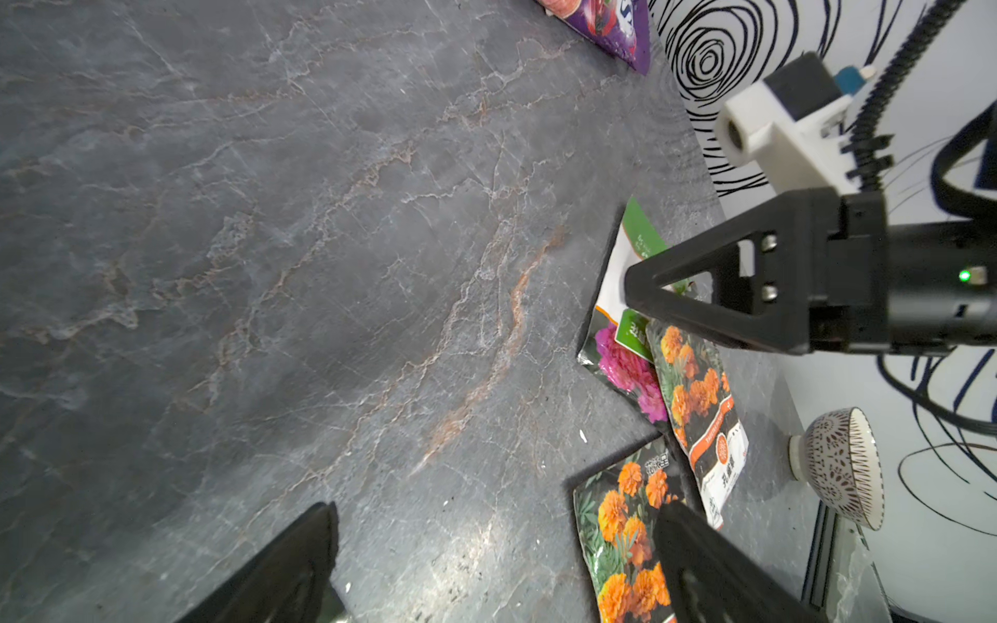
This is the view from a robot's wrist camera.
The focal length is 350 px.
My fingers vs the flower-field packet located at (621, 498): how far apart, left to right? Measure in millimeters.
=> right by 83
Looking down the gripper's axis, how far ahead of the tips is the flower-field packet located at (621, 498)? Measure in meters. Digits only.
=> 0.090
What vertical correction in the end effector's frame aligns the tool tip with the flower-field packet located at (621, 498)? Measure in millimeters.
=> down by 115
